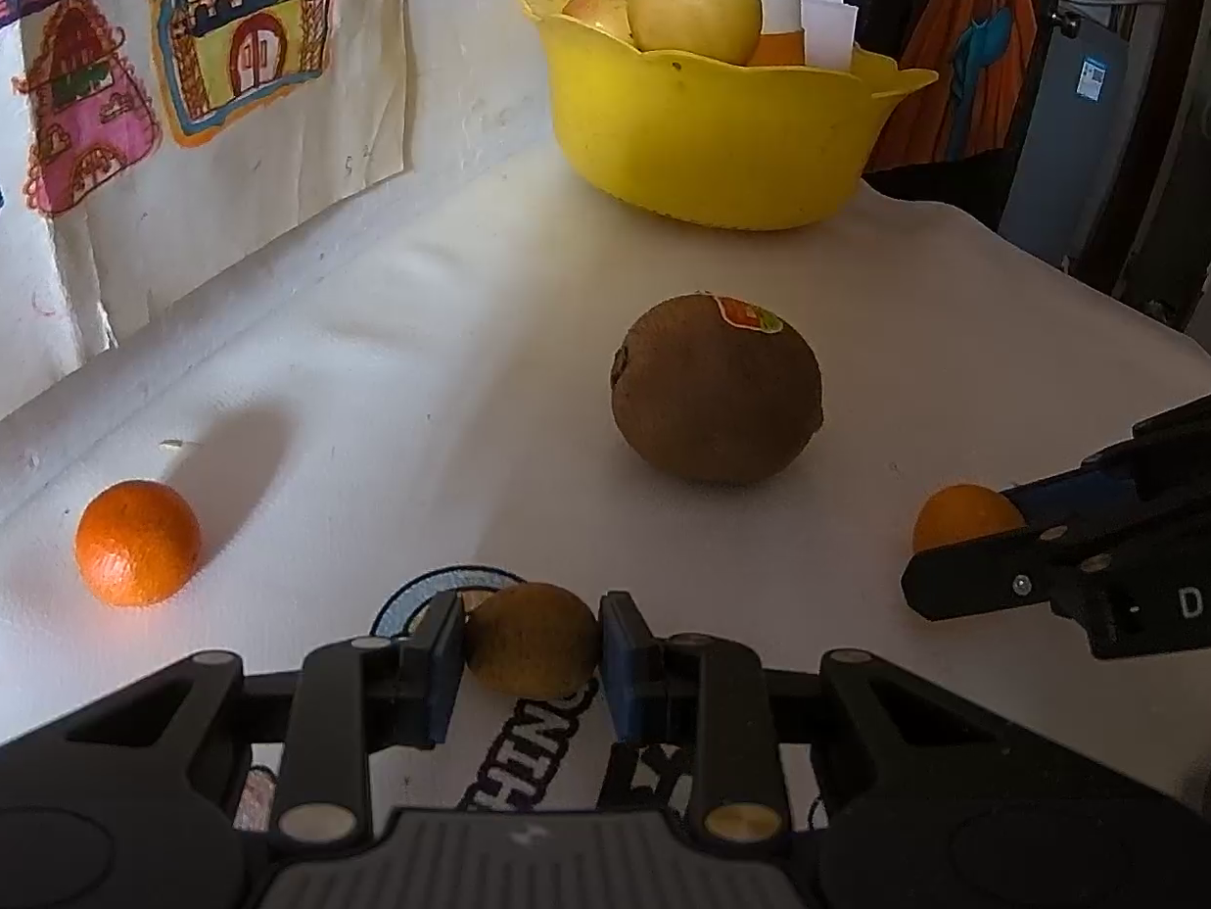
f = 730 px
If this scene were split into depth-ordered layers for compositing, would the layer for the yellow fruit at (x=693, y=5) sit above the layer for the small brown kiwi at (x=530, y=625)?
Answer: no
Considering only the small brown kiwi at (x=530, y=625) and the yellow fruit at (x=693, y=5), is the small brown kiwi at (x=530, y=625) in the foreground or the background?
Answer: the foreground
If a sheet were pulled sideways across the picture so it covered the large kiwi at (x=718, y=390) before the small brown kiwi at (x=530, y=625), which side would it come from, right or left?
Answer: right
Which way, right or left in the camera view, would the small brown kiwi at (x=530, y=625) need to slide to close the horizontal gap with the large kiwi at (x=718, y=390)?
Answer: right
